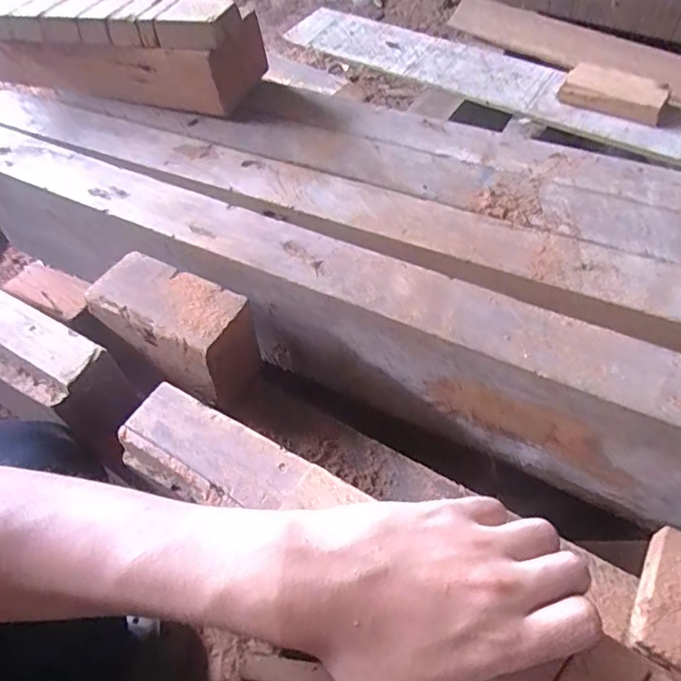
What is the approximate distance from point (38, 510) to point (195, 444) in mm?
94

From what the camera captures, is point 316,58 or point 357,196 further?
point 316,58

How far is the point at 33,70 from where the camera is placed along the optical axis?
0.585 meters

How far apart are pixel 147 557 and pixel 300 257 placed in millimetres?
241

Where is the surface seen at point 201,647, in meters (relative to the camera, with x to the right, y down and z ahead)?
(-0.146, 0.323, 0.582)

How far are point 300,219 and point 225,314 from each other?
10.2 centimetres

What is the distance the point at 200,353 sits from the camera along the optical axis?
0.385 meters

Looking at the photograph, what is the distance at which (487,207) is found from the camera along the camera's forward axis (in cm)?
42.5

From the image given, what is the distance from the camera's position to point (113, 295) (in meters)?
0.413

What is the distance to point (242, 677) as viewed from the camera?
0.580m

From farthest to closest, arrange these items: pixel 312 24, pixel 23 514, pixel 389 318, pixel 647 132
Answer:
pixel 312 24 > pixel 647 132 > pixel 389 318 > pixel 23 514

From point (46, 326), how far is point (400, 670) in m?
0.327

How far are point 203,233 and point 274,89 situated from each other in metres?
0.199

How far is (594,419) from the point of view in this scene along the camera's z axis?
0.346 meters

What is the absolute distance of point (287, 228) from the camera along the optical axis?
433 mm

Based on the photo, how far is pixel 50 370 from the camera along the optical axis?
14.44 inches

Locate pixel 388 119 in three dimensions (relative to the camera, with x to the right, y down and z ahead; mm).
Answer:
(44, -199, 500)

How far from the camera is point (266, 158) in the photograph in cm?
48.1

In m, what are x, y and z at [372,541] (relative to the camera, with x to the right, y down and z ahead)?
(0.014, 0.084, 0.231)

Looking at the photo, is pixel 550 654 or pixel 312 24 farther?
pixel 312 24

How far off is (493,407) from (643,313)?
114 millimetres

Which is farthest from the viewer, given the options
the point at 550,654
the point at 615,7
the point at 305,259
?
the point at 615,7

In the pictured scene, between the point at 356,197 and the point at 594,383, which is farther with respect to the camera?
the point at 356,197
